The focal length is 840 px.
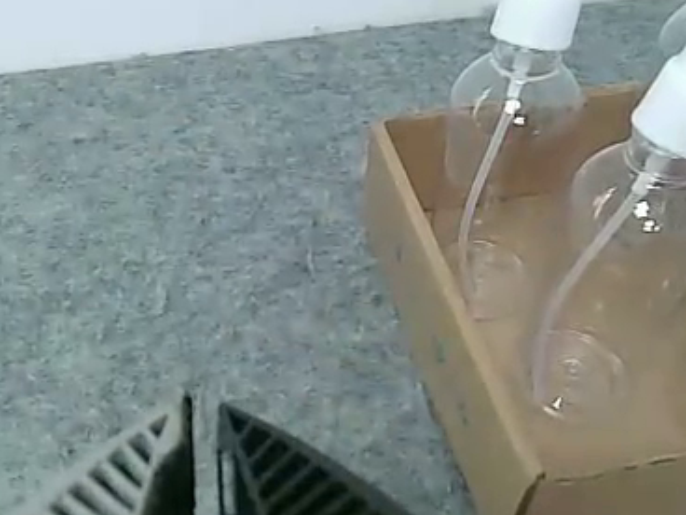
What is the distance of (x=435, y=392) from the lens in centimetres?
26.4

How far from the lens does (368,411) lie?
265mm

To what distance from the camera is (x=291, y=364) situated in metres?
0.278

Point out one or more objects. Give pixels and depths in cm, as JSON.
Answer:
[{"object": "cardboard box", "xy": [476, 426], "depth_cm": 23.5}]

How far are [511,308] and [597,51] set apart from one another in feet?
0.666

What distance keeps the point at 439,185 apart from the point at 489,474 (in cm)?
13.1

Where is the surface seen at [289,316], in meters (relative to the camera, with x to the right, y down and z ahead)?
(-0.019, 0.021, 0.294)

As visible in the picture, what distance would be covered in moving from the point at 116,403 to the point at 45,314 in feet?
0.161

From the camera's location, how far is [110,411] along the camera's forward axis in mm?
264

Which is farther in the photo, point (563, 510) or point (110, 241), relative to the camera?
point (110, 241)

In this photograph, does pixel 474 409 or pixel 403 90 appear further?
pixel 403 90

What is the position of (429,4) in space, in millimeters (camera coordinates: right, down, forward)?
(47, -139, 473)

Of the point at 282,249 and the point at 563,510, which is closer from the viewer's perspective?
the point at 563,510

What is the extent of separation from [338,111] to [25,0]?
0.579ft

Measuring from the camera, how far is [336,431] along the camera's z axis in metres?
0.259

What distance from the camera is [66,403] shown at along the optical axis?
26.6cm

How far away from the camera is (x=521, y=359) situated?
28.8 cm

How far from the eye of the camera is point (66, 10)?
427 mm
